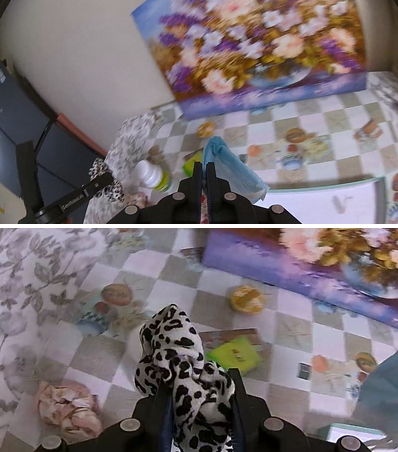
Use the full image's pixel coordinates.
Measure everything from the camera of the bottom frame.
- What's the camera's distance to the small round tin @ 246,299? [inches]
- 15.2 inches
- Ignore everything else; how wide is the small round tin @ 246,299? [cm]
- 5.6 centimeters
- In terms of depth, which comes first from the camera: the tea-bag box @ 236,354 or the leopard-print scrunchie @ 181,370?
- The leopard-print scrunchie
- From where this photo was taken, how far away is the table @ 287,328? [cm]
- 38.6 centimeters
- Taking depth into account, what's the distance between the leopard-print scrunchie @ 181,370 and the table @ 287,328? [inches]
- 12.4 inches
